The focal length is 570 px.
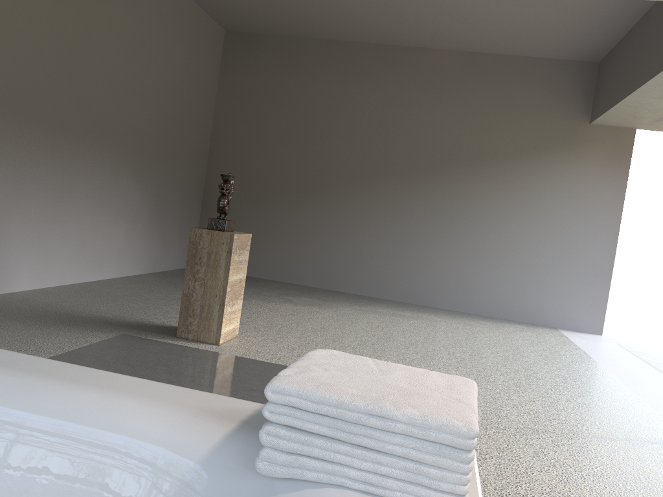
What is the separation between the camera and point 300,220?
7043 mm

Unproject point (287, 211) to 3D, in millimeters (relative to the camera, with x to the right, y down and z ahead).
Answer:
(-538, -388, 7071)

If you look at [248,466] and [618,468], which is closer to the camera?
[248,466]

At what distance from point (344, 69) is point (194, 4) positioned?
1848 millimetres

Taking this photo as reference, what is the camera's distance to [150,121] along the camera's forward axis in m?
5.77

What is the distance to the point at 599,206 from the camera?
21.0 ft

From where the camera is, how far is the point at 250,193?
282 inches

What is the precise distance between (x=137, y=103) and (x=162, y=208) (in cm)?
124

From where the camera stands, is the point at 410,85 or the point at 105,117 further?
the point at 410,85

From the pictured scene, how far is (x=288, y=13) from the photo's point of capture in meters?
6.24

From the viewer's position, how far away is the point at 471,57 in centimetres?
663

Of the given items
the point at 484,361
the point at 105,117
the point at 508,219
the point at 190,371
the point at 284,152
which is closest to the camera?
the point at 190,371

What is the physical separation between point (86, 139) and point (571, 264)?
203 inches

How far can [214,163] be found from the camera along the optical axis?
23.7 feet

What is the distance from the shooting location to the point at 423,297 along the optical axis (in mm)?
6779

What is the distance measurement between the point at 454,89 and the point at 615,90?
176cm

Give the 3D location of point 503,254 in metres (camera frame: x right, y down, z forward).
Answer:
(1.98, 0.13, 6.60)

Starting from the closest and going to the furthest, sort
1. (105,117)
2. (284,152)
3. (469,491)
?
(469,491)
(105,117)
(284,152)

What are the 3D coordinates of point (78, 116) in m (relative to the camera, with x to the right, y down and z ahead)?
(-2.06, -1.03, 4.66)

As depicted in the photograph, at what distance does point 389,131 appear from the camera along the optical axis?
22.4 feet

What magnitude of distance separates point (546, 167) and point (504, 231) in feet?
2.78

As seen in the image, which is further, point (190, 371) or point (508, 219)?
point (508, 219)

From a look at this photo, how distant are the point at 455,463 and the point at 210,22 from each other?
681 cm
